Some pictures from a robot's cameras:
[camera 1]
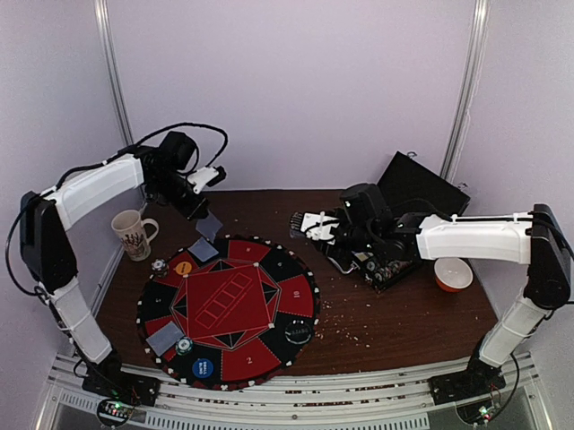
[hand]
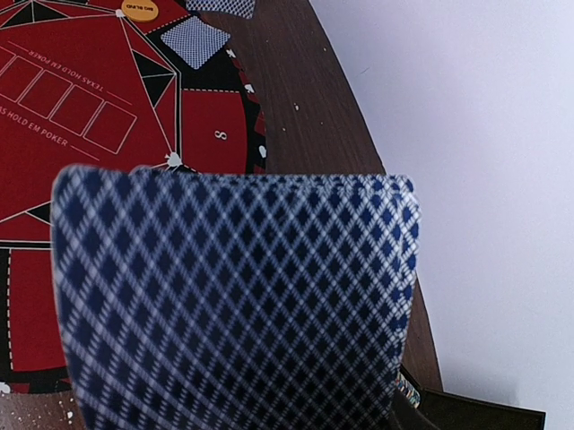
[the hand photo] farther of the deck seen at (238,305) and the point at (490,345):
The point at (490,345)
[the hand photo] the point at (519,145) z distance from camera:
35.7 cm
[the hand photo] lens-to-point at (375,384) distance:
6.0 cm
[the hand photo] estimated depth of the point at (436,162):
45.7 cm
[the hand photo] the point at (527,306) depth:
36.1 cm
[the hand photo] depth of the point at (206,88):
31.4 cm
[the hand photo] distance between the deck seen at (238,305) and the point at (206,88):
31.6 cm
